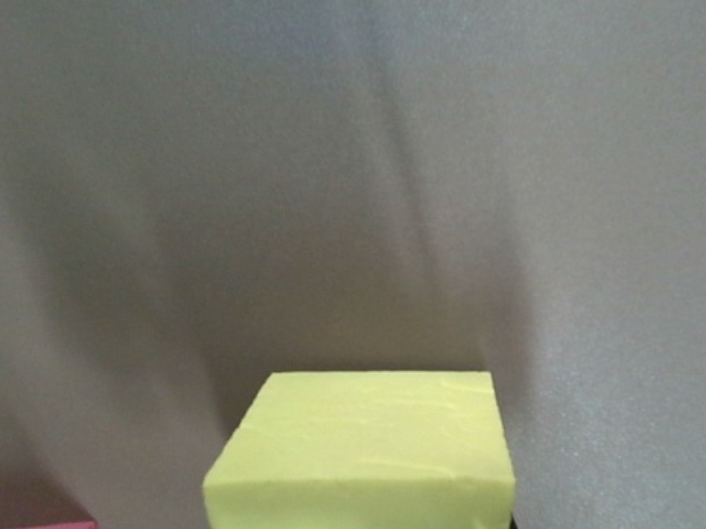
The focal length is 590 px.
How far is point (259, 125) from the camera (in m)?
0.166
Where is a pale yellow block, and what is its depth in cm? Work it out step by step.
Position in the image: (359, 488)
Opposite edges: (210, 523), (508, 523)
Size in pixels = 508 - 210 = 298 px
Physical size ~ 5.9 cm
Depth = focal length * physical size / size in pixels = 590 * 5.9 / 298 = 11.7 cm
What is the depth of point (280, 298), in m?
0.175
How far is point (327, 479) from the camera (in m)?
0.114
